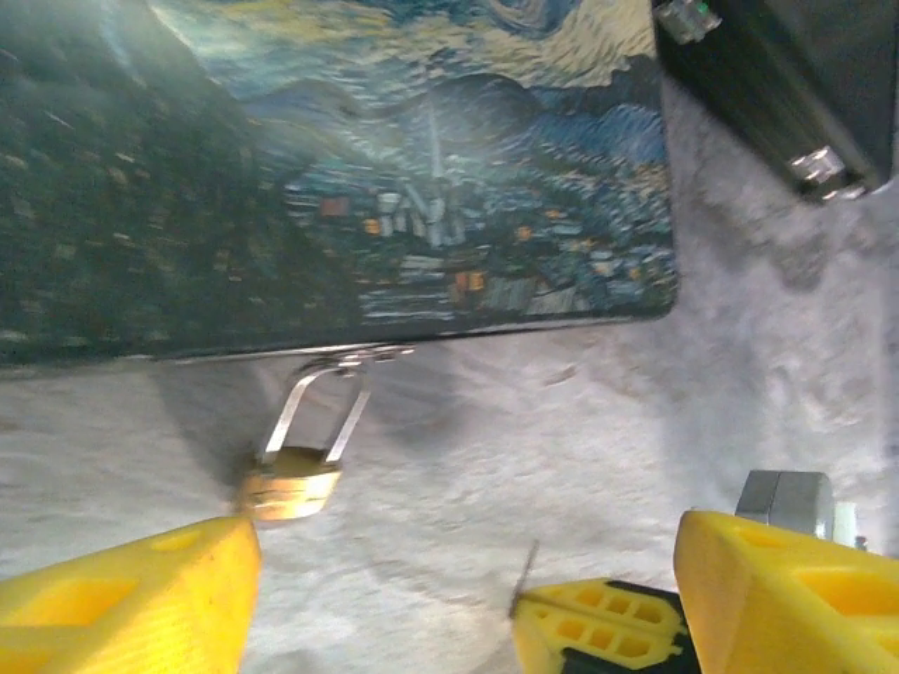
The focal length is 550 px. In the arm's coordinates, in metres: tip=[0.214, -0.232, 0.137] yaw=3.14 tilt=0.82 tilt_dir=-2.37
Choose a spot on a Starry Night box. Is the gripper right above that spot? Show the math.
Starry Night box: pixel (423, 184)
Where the gripper would land: (268, 473)
Gap right in the image ≈ 0.015 m
Gap up in the image ≈ 0.077 m
Image right, in the arm's axes = (cos(yaw), sin(yaw)) = (cos(3.14), sin(3.14)) = (-1.000, 0.002)
Image up, in the arm's axes = (-sin(yaw), cos(yaw)) = (-0.002, -1.000)
Move = gap right * image right + gap up * image up = 0.015 * (-1.000, 0.002) + 0.077 * (-0.002, -1.000) = (-0.015, -0.077) m
Target = tip + move = (0.214, -0.232) + (-0.015, -0.077) = (0.199, -0.309) m
Length of the move = sqrt((-0.015)^2 + (-0.077)^2) = 0.078 m
Lined up (within 0.02 m)? 0.078 >= 0.02, so no
